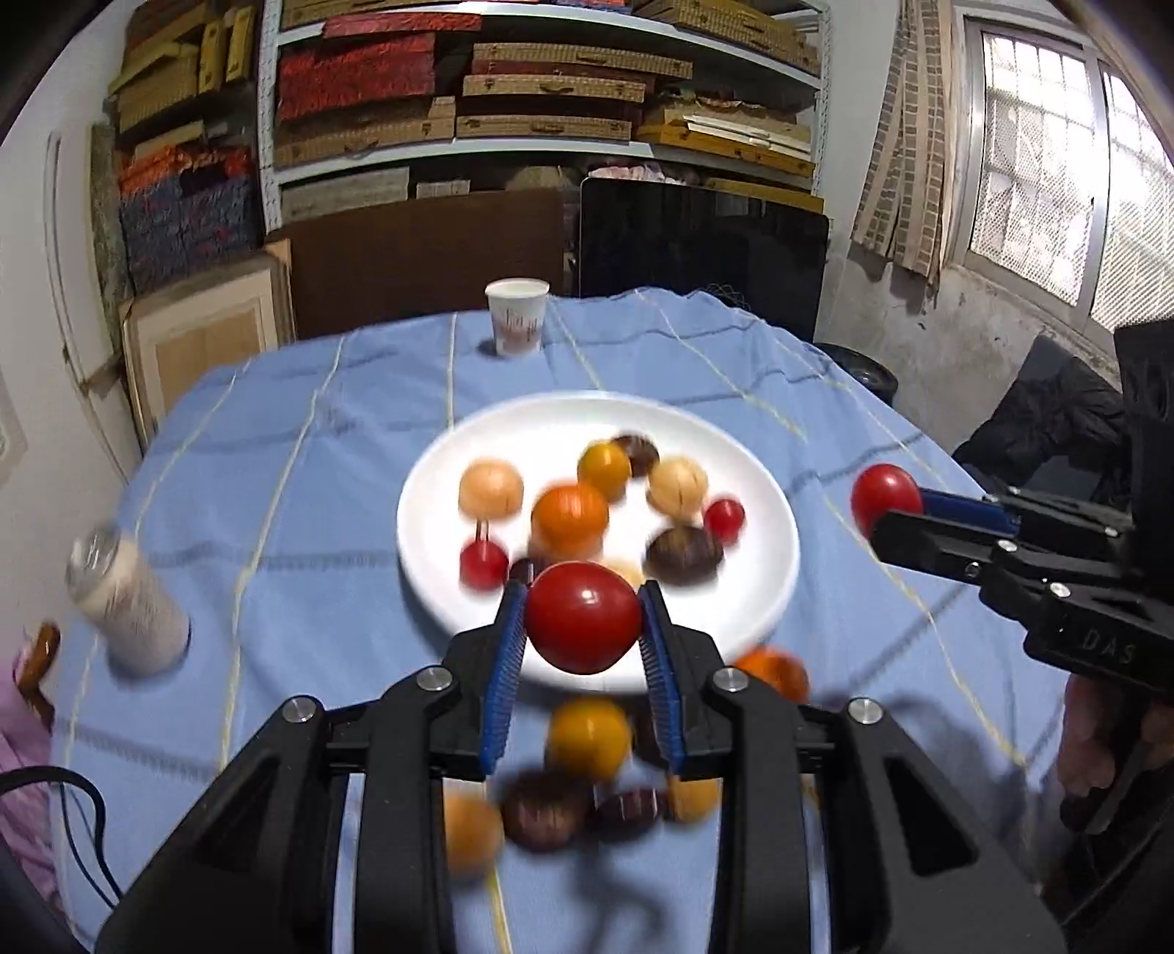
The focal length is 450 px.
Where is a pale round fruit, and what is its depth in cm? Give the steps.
Pixel: (491, 485)
Edges: (458, 489), (523, 489)
Size in the image = 523 - 458 = 65 px
Real size: about 4.3 cm
Depth = focal length * real size / size in the image = 450 * 4.3 / 65 = 29.8 cm
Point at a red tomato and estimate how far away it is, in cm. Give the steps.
Pixel: (585, 617)
Edges: (540, 575), (621, 656)
Size in the image = sqrt((621 - 540)^2 + (656 - 575)^2) = 115 px
Real size: about 2.9 cm
Depth = focal length * real size / size in the image = 450 * 2.9 / 115 = 11.3 cm
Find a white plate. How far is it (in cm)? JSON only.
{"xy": [544, 432], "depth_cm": 36.6}
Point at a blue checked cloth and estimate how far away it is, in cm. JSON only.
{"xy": [263, 494], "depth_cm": 31.7}
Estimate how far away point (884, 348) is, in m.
1.35
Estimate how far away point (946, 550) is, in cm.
10.3
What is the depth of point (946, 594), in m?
0.26
